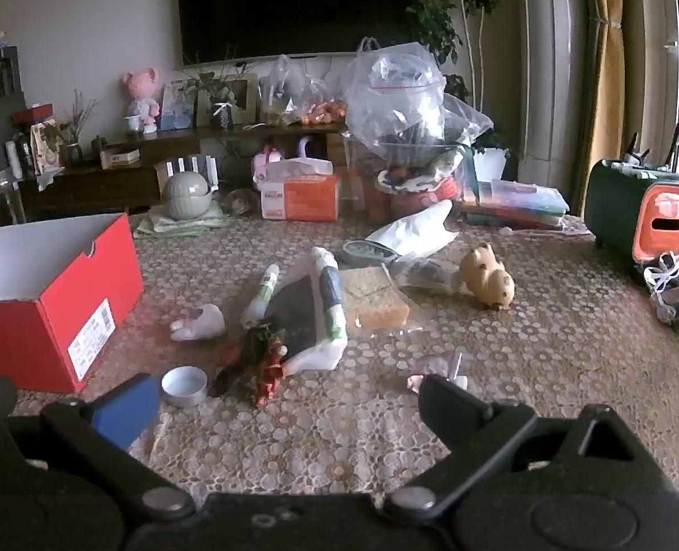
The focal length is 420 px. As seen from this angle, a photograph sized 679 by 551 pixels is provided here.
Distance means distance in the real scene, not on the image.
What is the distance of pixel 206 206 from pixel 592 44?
5.358 feet

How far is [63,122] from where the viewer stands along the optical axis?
6.794ft

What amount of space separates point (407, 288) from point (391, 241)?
11.3 cm

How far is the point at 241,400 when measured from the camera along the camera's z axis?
335mm

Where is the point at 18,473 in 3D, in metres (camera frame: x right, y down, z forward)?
(-0.051, 0.033, 0.048)

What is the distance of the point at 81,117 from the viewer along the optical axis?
6.761 ft

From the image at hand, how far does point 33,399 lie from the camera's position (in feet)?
1.013

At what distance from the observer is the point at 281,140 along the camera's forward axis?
6.212 feet

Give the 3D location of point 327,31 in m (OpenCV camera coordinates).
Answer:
(-0.031, -1.138, 1.744)

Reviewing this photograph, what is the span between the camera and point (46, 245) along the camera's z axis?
0.459m

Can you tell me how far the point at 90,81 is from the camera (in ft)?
6.464

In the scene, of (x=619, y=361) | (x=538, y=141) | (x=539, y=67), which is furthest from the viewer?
(x=538, y=141)

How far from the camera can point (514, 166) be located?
1.852m

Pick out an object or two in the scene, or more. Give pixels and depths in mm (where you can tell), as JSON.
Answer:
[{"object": "wrapper", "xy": [436, 371]}, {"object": "cap", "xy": [184, 386], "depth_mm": 340}]

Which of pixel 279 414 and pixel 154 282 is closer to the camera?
pixel 279 414

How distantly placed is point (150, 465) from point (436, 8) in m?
1.891

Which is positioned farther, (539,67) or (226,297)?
(539,67)

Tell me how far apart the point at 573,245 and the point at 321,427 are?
1.764 feet
